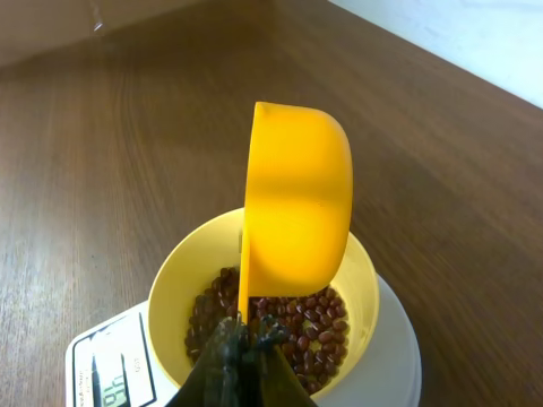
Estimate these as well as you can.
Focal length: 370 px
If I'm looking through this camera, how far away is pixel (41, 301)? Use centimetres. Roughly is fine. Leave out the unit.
30
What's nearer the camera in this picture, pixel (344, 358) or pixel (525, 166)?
pixel (344, 358)
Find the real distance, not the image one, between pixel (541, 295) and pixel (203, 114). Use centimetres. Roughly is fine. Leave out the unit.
39
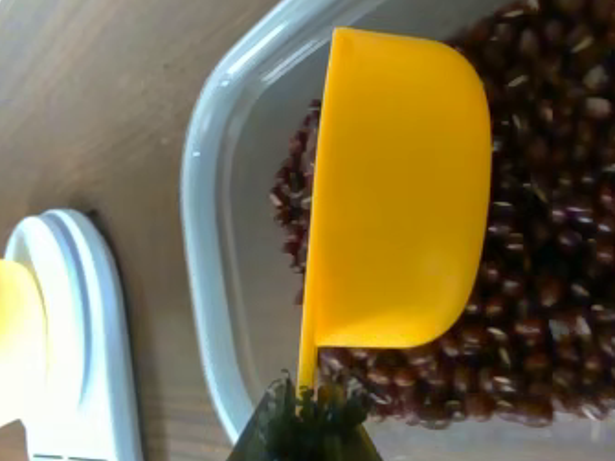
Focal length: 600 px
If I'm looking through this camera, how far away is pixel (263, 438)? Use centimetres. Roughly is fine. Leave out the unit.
7
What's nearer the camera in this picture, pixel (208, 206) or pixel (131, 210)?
pixel (208, 206)
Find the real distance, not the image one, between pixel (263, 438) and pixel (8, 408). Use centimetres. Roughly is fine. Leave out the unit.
34
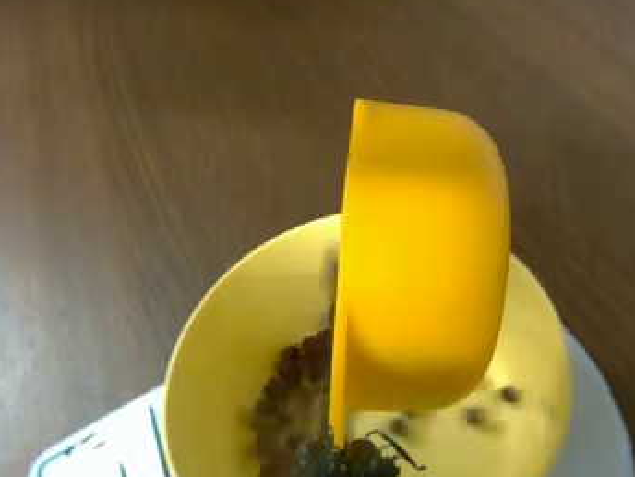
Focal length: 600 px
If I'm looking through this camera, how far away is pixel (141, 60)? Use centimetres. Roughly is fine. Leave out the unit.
48
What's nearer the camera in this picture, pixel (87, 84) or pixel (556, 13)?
pixel (556, 13)
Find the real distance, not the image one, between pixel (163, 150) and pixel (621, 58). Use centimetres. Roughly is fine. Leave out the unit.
30
